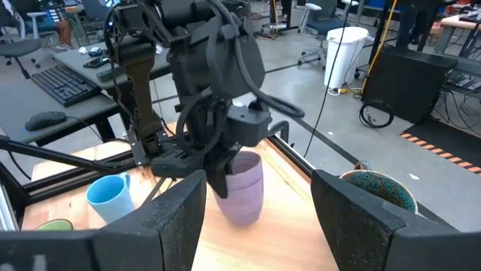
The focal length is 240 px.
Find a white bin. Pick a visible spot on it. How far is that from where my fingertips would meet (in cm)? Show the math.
Where the fingertips would meet: at (261, 178), depth ≈ 10.9 cm
White bin: at (356, 34), depth ≈ 270.7 cm
Ahead = object depth - fingertip depth = 270.7 - 10.9 = 259.8 cm
Right of the fingertips ≈ 131.4 cm
Down from the fingertips ≈ -116.6 cm
Straight-line distance = √(ahead² + right² + down²) = √(259.8² + 131.4² + (-116.6)²) = 313.6 cm
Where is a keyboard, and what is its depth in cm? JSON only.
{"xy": [57, 80], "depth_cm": 114.4}
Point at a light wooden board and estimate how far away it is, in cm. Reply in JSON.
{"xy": [281, 245], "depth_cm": 39.5}
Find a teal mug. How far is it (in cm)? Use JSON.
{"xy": [370, 180], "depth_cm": 36.4}
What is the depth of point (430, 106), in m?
2.150
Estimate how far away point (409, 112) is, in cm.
226.4
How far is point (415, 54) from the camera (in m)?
2.154
